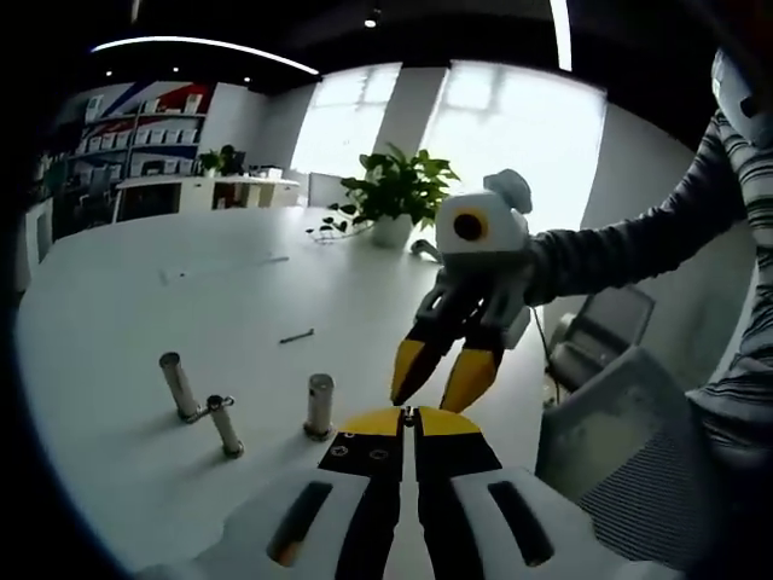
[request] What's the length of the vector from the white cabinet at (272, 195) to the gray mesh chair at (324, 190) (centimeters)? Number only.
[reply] 179.0
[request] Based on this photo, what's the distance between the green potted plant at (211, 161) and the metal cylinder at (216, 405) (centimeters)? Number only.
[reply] 341.4
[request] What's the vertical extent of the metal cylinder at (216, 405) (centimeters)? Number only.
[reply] 6.5
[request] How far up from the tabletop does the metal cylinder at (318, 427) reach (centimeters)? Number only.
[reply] 6.6
